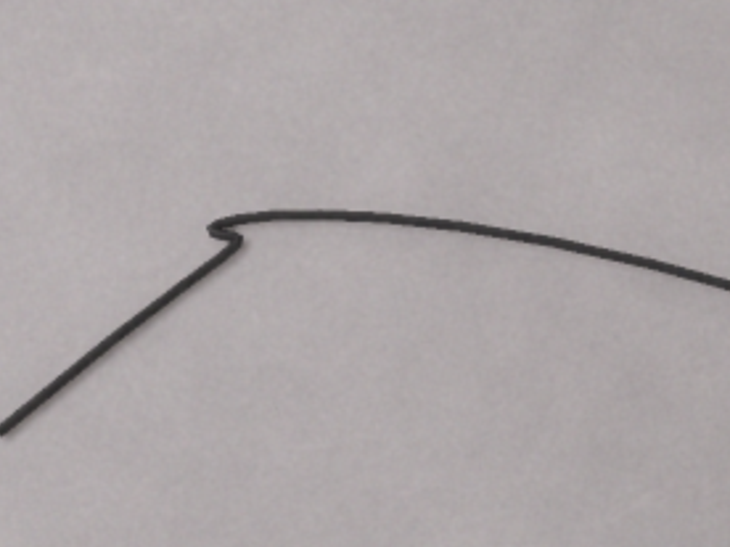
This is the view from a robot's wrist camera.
**Where along the depth axis is the point at (157, 128), counting from the camera?
A: 78.9 inches B: 38.1 inches C: 18.4 inches**
C

**Where along the depth axis is the point at (704, 96), counting from the camera?
A: 17.9 inches B: 29.0 inches**
A

**Where along the depth axis is the point at (469, 365), counting from the camera?
A: 16.5 inches B: 32.3 inches**
A

**Where along the depth axis is the point at (199, 535), counting from the camera?
A: 15.9 inches B: 26.0 inches**
A

**Where along the depth axis is the point at (718, 136), counting from the camera?
A: 17.6 inches B: 36.2 inches C: 8.5 inches**
A

